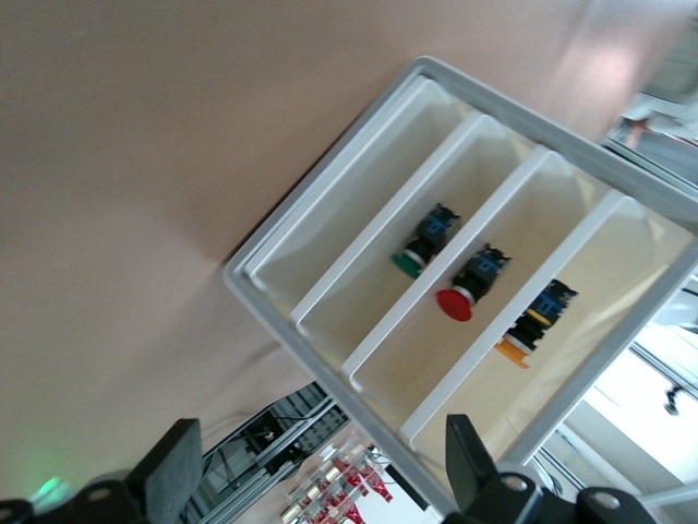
- How far must the arm move sideways so the gripper is aligned with the green-capped button seen at (420, 245)?
[A] right by 79 millimetres
[B] left by 79 millimetres
- [A] right by 79 millimetres
- What tool-frame translation puts the tip on the drawer seen at (611, 295)?
[A] left by 285 millimetres / up by 7 millimetres / forward by 285 millimetres
[B] right by 285 millimetres / up by 7 millimetres / forward by 285 millimetres
- [B] right by 285 millimetres / up by 7 millimetres / forward by 285 millimetres
- Give the along-axis distance from the fingertip plane to the green-capped button seen at (420, 245).
[A] 274 millimetres
[B] 392 millimetres
- [A] 274 millimetres
